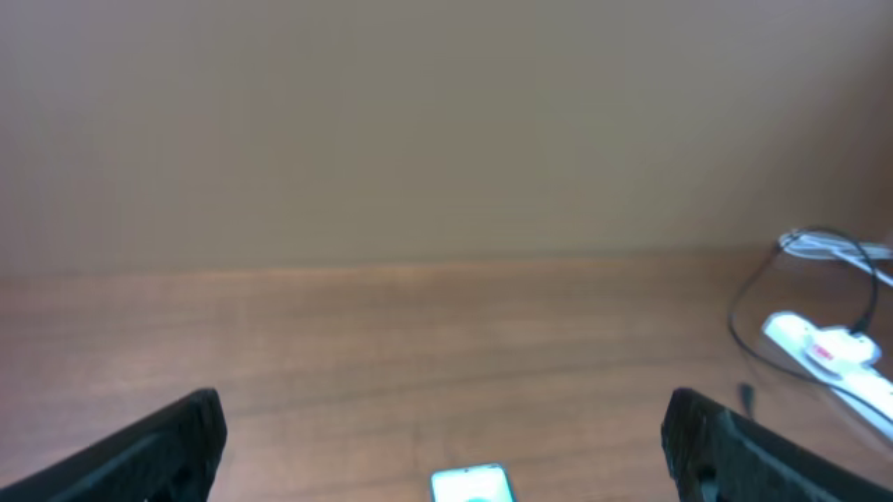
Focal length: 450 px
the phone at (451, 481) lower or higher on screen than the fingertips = lower
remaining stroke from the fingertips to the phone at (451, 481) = 20.0 centimeters
